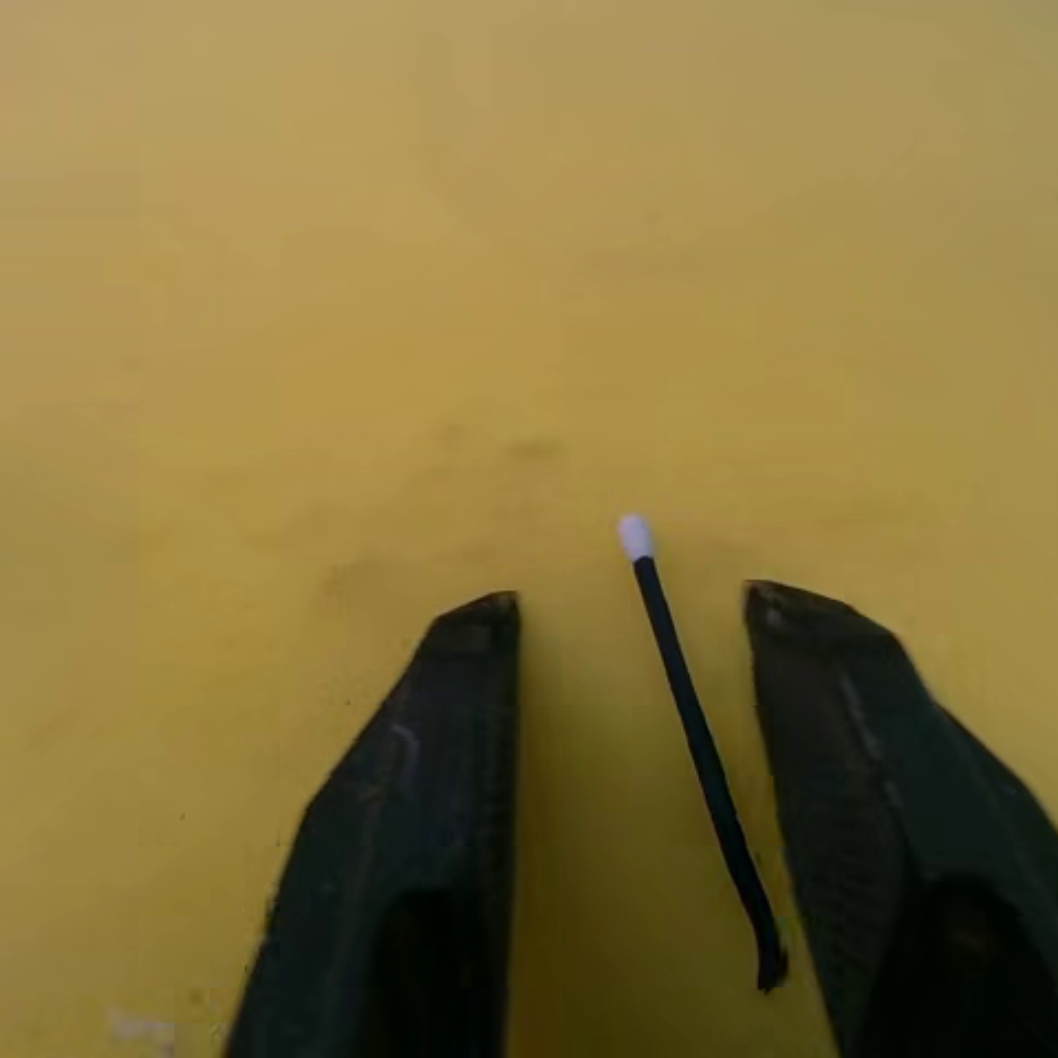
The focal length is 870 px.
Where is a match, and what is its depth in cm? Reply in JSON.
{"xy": [695, 739], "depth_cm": 9.7}
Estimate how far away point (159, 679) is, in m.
0.097
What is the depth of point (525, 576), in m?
0.110
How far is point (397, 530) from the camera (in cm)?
11.4
